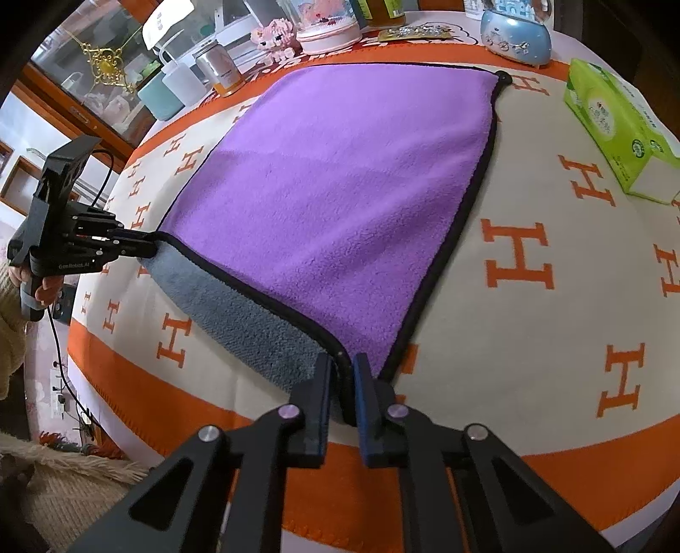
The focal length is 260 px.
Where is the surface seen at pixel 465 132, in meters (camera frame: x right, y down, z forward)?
(0.095, -0.122, 0.155)

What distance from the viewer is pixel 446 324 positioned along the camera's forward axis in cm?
13.4

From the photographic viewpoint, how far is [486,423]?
11.1 centimetres

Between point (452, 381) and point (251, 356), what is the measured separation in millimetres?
115

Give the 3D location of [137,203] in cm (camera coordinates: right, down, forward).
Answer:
(-33.5, -14.7, 31.1)

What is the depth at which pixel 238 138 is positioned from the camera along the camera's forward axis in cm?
24.3

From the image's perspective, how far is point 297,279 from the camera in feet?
0.534

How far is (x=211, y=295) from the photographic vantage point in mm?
165

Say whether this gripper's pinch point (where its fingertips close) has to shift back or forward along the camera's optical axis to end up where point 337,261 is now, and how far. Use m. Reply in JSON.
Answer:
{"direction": "forward", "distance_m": 0.029}

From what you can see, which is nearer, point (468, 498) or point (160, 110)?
point (468, 498)

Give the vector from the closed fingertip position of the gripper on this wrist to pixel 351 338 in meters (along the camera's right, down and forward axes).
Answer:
(0.005, -0.011, 0.014)

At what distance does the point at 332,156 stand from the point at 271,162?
0.060 meters

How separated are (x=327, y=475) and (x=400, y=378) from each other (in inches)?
2.95

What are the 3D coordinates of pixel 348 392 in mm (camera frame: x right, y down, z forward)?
(3, 45, 110)

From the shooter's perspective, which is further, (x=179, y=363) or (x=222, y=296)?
(x=179, y=363)

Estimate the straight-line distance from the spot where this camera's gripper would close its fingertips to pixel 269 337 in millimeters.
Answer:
43

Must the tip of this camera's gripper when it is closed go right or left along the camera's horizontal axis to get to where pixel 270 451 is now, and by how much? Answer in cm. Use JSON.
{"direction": "left", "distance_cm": 1.9}

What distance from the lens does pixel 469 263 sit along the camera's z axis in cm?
13.8

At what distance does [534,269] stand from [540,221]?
36 millimetres

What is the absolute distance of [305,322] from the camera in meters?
0.134

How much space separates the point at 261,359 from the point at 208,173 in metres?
0.222

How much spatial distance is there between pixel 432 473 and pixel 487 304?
0.107 m

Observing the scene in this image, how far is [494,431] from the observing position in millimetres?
108

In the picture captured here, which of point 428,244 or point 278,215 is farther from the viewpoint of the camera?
point 278,215

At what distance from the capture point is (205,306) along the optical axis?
0.166 meters

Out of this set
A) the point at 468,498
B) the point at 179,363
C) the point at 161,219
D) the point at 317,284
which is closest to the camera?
the point at 468,498

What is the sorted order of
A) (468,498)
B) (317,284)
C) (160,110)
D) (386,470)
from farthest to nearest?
(160,110)
(317,284)
(386,470)
(468,498)
